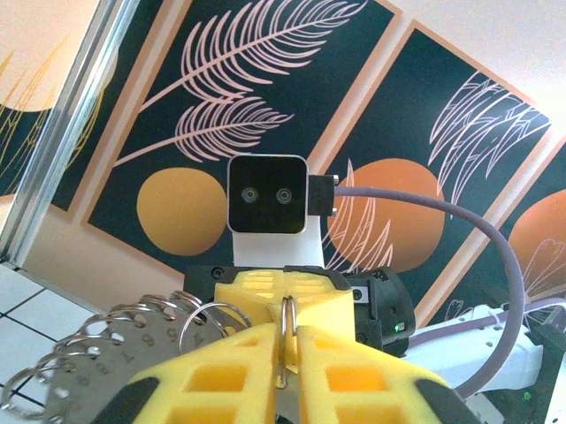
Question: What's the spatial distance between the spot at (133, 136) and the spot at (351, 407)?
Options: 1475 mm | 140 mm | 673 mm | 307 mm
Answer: 673 mm

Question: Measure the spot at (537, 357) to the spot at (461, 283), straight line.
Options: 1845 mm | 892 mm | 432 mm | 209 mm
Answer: 432 mm

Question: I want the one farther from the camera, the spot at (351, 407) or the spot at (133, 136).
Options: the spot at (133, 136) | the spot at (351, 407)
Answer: the spot at (133, 136)

